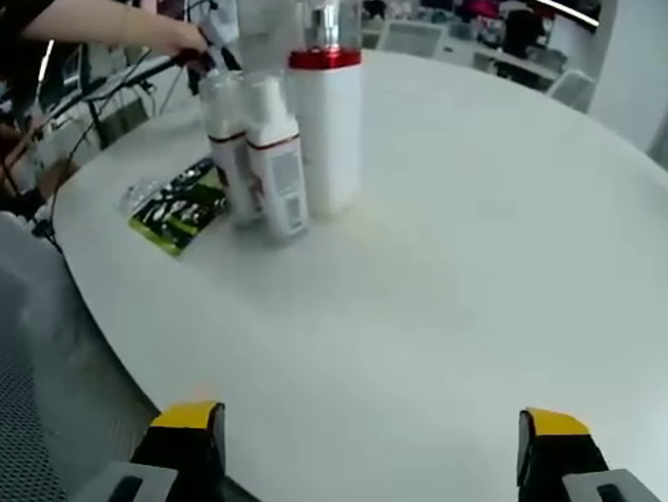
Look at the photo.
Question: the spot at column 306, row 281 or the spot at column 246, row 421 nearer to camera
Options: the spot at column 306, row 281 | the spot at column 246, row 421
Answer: the spot at column 246, row 421

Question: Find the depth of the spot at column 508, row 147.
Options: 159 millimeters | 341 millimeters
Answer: 341 millimeters

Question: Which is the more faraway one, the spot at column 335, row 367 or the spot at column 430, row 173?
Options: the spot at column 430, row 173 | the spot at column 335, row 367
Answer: the spot at column 430, row 173

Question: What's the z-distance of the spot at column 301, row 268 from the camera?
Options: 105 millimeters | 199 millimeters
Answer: 199 millimeters

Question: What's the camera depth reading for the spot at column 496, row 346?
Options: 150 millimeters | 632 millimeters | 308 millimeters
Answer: 150 millimeters

